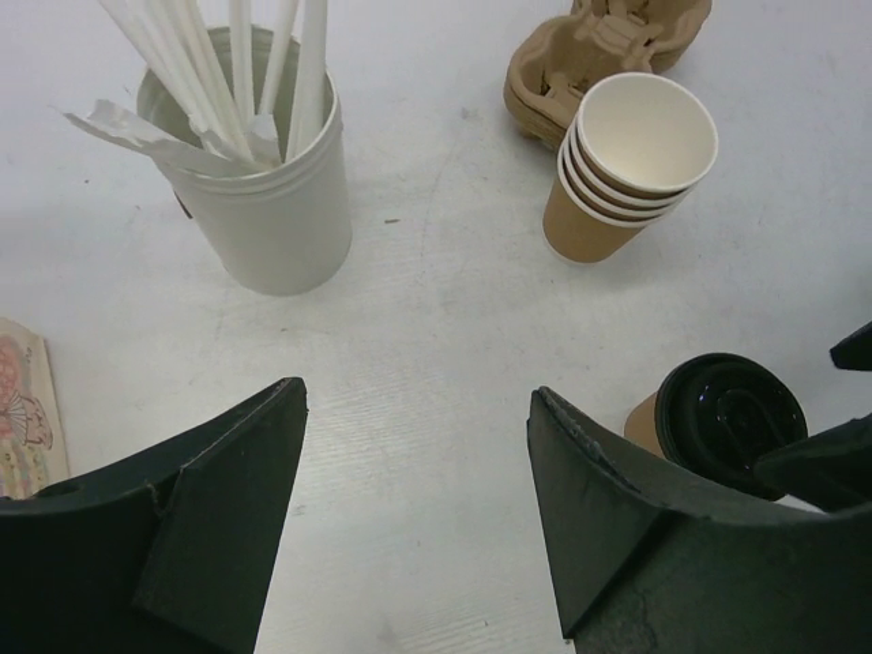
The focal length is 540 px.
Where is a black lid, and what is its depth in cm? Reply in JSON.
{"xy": [725, 412], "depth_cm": 30.1}
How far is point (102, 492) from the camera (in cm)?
7.2
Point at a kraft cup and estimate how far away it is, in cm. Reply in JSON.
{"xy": [646, 132], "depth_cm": 34.5}
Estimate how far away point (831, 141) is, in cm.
50.1
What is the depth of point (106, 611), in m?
0.064
